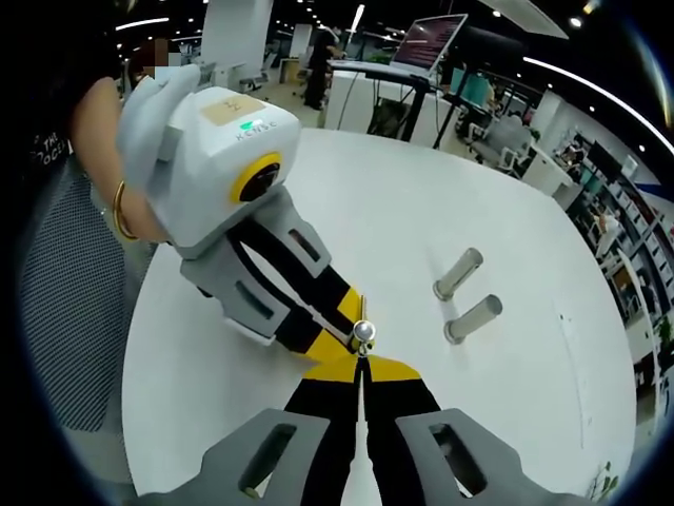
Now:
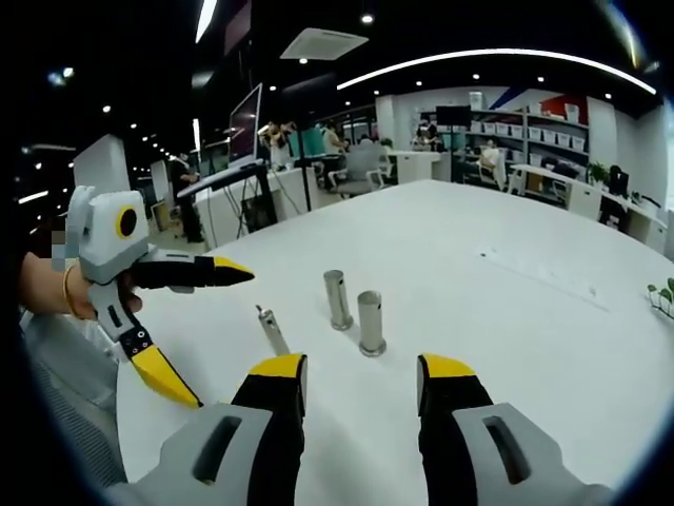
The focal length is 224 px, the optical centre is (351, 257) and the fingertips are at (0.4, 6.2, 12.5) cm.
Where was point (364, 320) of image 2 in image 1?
[472, 315]
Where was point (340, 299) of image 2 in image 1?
[461, 277]
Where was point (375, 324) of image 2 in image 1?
[476, 324]
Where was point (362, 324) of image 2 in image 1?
[467, 315]
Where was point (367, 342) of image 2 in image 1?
[455, 327]
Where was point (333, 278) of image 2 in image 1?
[472, 260]
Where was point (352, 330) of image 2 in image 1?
[447, 305]
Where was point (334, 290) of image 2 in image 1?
[465, 268]
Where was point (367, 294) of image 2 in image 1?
[492, 299]
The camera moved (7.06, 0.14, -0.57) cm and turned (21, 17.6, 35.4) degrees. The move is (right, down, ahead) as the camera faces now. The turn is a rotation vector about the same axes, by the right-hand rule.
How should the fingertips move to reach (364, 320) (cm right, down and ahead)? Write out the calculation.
Match in image 1: (472, 315)
Lens distortion: too large to triangulate
Depth ≈ 17.9 cm
Right of the camera ≈ 1.1 cm
Down from the camera ≈ 5.2 cm
Offset = (right, down, depth) − fingertips = (1.1, 5.2, 17.9) − (0.4, 6.2, 12.5) = (0.7, -1.0, 5.4) cm
Between the fingers? no
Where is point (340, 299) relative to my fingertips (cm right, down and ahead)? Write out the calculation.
Match in image 1: (461, 277)
Lens distortion: too large to triangulate
Depth ≈ 21.5 cm
Right of the camera = (x − centre x) × depth ÷ focal length = (340 − 351) × 21.5 ÷ 224 = -1.1 cm
Down from the camera = (y − centre y) × depth ÷ focal length = (299 − 257) × 21.5 ÷ 224 = 4.0 cm
Offset = (right, down, depth) − fingertips = (-1.1, 4.0, 21.5) − (0.4, 6.2, 12.5) = (-1.5, -2.2, 9.0) cm
Between the fingers? no
